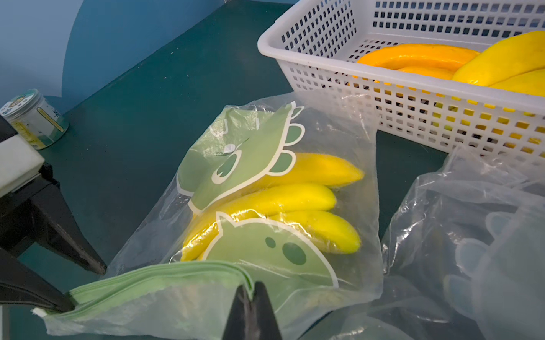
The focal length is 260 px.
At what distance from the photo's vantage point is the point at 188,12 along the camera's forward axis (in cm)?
73.9

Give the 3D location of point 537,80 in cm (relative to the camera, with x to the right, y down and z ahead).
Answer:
(22.2, -7.1, 24.3)

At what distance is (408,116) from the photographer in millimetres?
284

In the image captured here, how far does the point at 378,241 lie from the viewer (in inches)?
9.18

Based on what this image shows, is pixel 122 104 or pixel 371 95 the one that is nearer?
pixel 371 95

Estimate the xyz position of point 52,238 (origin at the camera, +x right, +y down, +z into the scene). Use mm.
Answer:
(-172, 50, 184)

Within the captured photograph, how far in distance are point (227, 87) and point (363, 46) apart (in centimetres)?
24.9

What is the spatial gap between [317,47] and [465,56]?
7.06 inches

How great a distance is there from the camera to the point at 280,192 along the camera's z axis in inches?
8.41

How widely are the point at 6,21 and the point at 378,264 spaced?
79.5cm

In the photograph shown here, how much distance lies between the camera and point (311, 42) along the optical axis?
38.7cm

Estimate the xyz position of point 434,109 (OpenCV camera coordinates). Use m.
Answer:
(0.148, -0.053, 0.257)

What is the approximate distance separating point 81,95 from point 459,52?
78.3cm

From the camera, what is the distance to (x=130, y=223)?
1.090 ft

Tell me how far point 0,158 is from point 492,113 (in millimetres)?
344

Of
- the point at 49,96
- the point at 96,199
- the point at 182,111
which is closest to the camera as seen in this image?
the point at 96,199

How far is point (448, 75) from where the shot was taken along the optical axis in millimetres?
316

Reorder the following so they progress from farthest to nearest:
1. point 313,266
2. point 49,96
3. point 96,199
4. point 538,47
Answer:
point 49,96 → point 96,199 → point 538,47 → point 313,266

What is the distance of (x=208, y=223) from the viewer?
217mm

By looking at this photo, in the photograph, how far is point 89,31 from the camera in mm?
583

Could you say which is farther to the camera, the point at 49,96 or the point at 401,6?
the point at 49,96

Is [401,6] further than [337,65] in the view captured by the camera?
Yes

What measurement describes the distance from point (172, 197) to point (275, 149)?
0.194 metres
